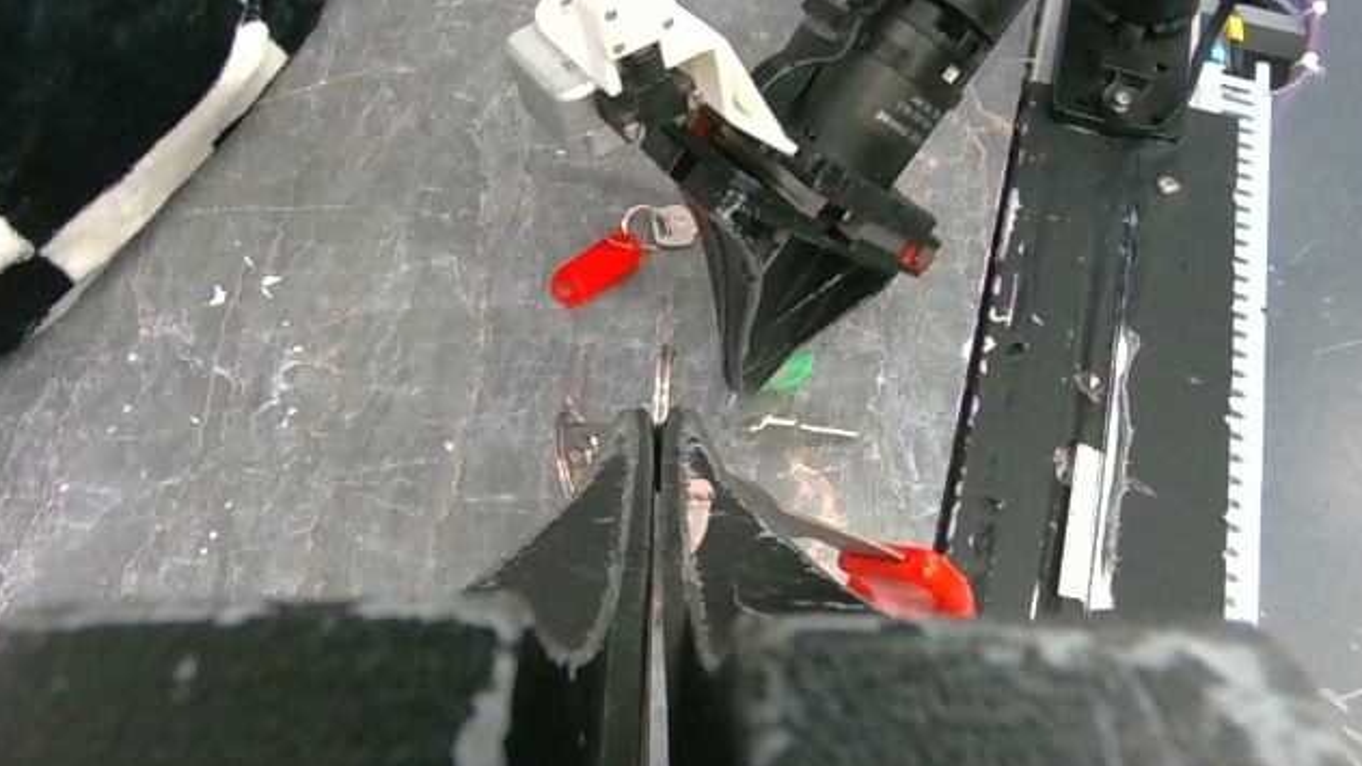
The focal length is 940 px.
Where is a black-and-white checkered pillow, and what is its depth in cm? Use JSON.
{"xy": [29, 5], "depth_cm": 36.4}
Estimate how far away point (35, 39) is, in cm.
36.6
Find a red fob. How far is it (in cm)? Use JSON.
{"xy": [607, 260], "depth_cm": 45.2}
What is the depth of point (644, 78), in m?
0.235
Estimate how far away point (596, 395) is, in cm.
42.3
